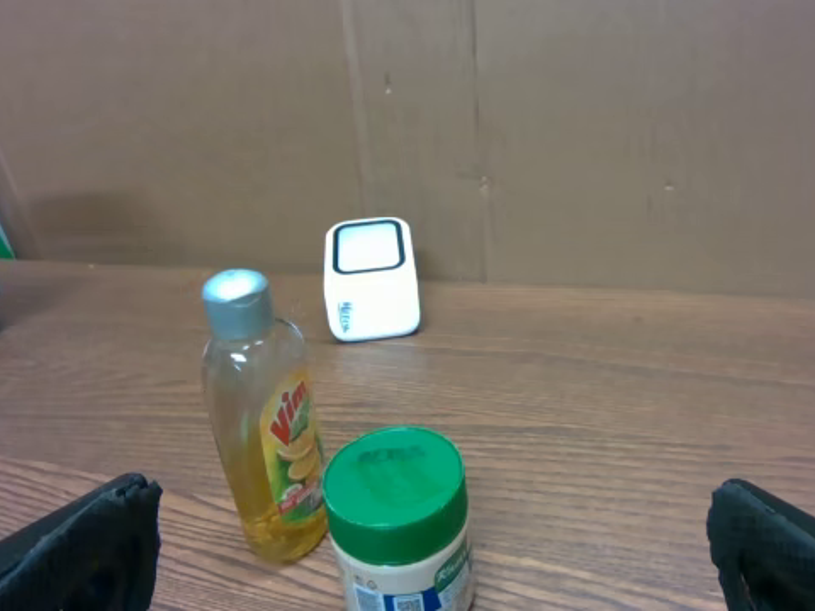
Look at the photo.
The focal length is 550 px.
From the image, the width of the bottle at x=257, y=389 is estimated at 5.0 centimetres.
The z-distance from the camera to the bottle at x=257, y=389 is 27.1 centimetres.
